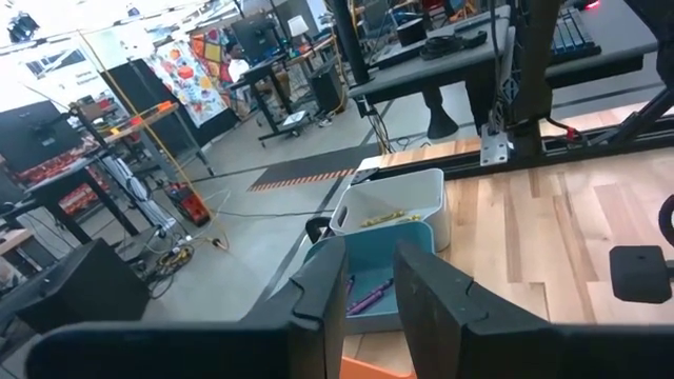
Prompt: How far is the purple crayon at column 384, row 285 displaced sideways from the gripper fingers?
Response: right: 5.7 cm

Prompt: Looking down the gripper's axis, how far ahead of the tips is the purple crayon at column 384, row 285?
Response: about 34.7 cm

Prompt: How much approach distance remains between the fingertips and the teal bin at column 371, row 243?
Response: about 38.6 cm

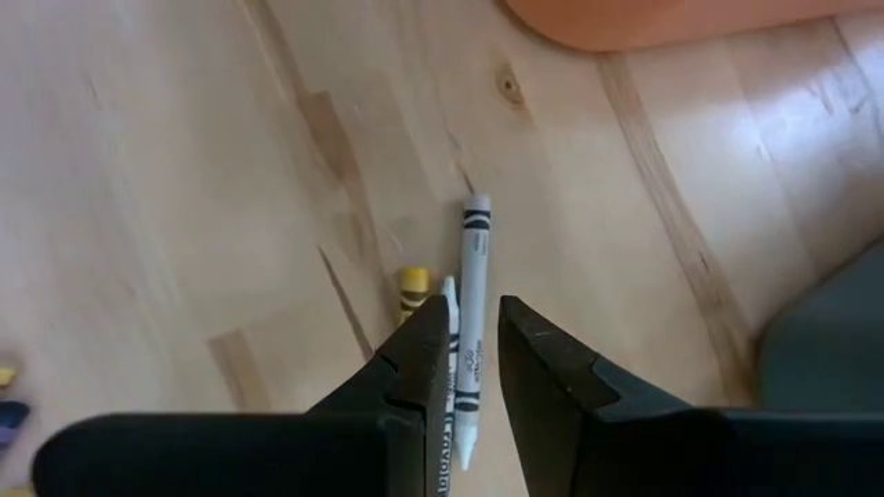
Prompt: How far is the yellow crayon at column 416, row 275 displaced sideways from the gripper fingers?
Response: left: 1.8 cm

Prompt: Looking down the gripper's axis, how far ahead of the tips is the yellow crayon at column 416, row 275?
Response: about 3.9 cm

Prompt: How much approach distance remains between the fingertips and the white crayon at column 477, row 207?
Response: about 5.0 cm

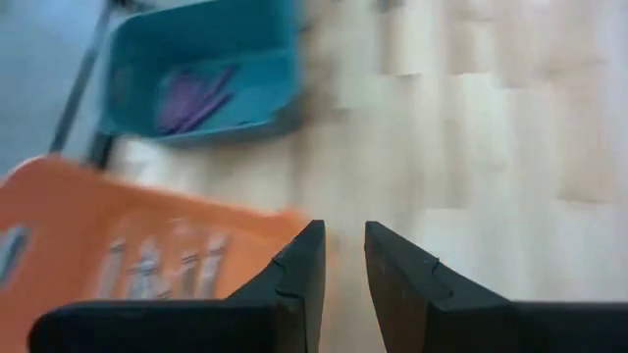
Prompt: How far is the teal bin at column 201, row 38 displaced sideways from the gripper fingers?
Response: left: 14.6 cm

Prompt: Looking down the gripper's axis, how far ahead of the tips is the orange bin at column 79, row 210?
Response: about 17.7 cm

Prompt: How much approach distance remains between the fingertips and the teal bin at column 201, row 38?
Response: about 30.7 cm

